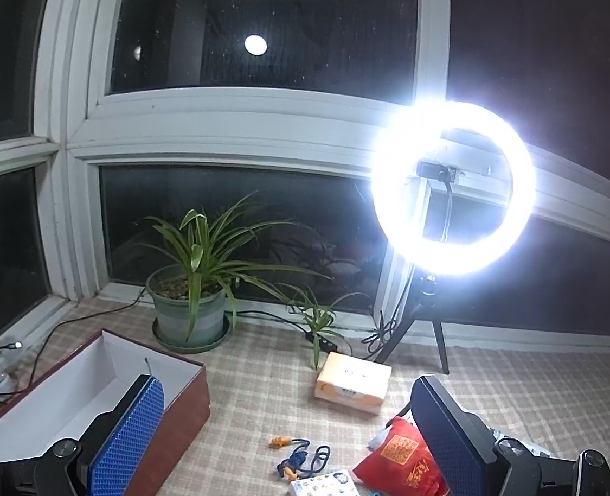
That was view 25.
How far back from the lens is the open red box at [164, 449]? 30.2cm from the camera.
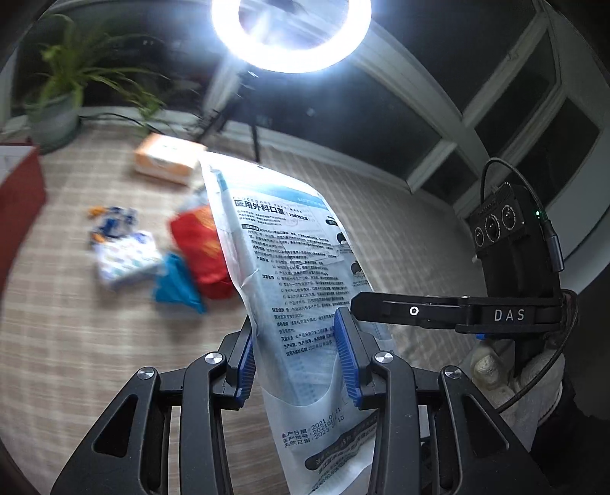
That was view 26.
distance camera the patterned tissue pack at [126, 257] 20.9cm or so.
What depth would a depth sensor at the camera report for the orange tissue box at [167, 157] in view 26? Approximately 31.0cm.
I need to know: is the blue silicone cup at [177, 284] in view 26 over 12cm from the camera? yes
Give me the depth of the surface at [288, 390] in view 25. Roughly 50.4cm.
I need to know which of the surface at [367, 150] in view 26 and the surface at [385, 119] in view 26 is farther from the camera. The surface at [367, 150] in view 26, it's more distant.
